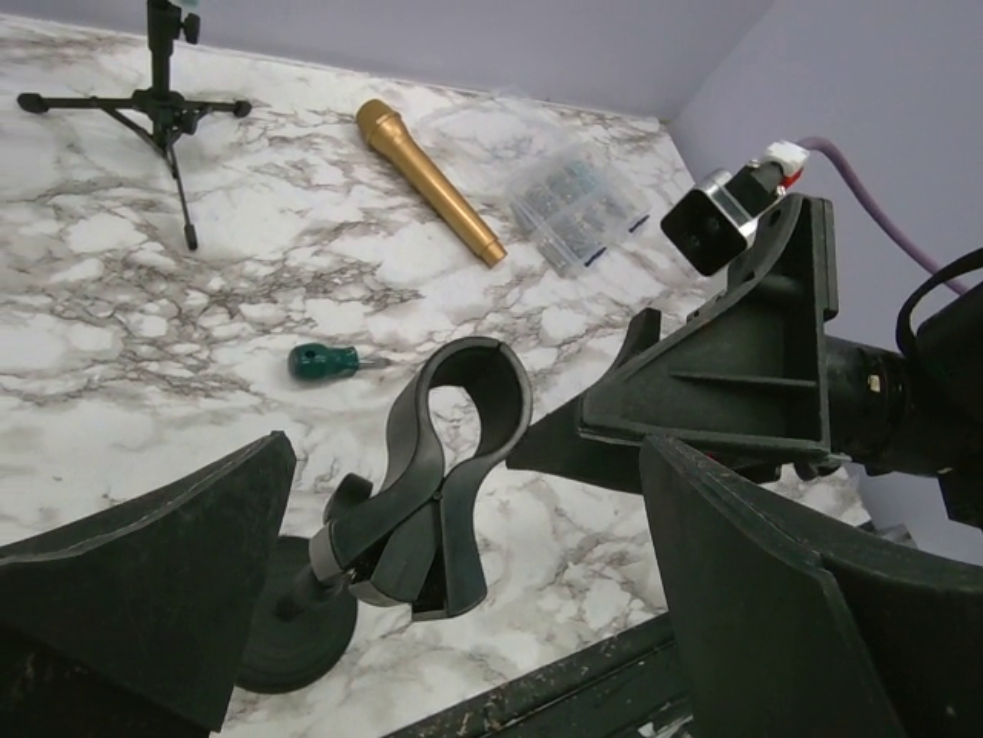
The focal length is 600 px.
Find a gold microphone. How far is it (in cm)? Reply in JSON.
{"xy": [384, 131], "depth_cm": 67.1}
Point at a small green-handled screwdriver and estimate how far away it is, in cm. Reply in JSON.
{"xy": [312, 362], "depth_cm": 51.6}
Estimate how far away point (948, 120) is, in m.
0.723
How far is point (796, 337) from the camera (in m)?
0.214
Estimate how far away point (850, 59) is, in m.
0.807
